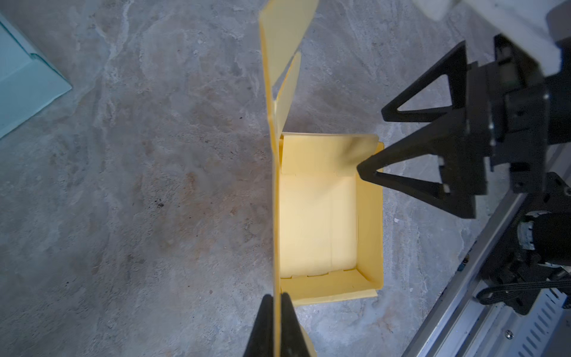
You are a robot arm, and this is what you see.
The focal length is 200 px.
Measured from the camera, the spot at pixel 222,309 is 8.8 inches away.
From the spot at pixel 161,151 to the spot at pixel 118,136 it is 2.0 inches.
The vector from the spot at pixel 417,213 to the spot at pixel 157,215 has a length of 13.2 inches.
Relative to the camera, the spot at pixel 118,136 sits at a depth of 9.4 inches.
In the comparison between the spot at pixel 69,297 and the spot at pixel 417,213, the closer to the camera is the spot at pixel 69,297.
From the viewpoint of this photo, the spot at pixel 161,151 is 9.5 inches away.
